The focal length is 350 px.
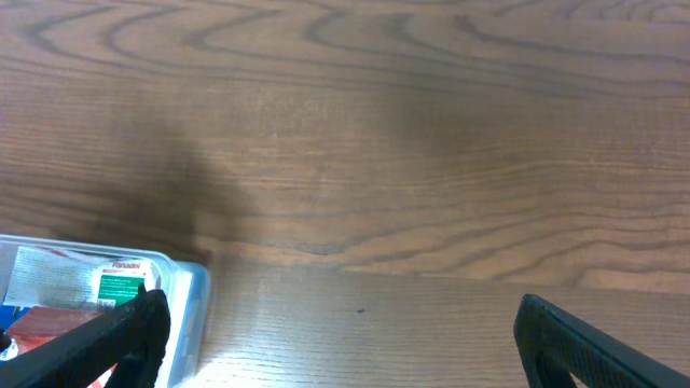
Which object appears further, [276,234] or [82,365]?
[276,234]

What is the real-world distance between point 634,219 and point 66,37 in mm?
640

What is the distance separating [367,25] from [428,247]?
250mm

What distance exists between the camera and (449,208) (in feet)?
1.12

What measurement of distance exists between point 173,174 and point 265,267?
14.0 centimetres

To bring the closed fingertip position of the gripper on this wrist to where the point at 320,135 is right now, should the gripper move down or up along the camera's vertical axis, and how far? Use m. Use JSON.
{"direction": "up", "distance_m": 0.094}

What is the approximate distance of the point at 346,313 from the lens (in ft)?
1.07

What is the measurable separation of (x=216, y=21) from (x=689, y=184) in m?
0.52

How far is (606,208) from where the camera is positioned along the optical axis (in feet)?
1.09

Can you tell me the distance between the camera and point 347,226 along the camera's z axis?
34.3 cm

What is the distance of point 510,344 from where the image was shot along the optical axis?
0.31 metres

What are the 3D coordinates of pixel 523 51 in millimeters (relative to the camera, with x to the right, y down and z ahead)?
(194, -151, 371)

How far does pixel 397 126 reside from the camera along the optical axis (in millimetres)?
362

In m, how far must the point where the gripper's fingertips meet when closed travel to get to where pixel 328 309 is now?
0.24

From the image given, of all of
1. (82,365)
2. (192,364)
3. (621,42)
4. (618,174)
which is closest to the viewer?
(82,365)

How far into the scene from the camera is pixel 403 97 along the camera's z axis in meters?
0.37

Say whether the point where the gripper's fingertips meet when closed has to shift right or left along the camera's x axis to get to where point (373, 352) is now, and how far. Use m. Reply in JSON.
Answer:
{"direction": "right", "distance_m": 0.029}

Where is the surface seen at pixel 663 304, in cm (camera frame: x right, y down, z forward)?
(29.0, 10.1, 31.3)

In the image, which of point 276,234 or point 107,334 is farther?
point 276,234

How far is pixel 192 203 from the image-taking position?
35.7 centimetres

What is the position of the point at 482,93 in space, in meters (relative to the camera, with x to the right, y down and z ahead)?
(0.147, -0.104, 0.364)

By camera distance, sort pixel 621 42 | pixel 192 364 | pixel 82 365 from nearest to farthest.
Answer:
pixel 82 365
pixel 192 364
pixel 621 42

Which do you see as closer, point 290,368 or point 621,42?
point 290,368

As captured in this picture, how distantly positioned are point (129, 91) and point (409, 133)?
31.1 cm

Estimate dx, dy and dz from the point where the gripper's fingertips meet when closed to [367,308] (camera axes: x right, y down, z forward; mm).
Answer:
(24, 74, 232)

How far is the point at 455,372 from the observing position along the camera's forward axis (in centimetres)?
31.1

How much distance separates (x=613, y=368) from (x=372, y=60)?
1.185ft
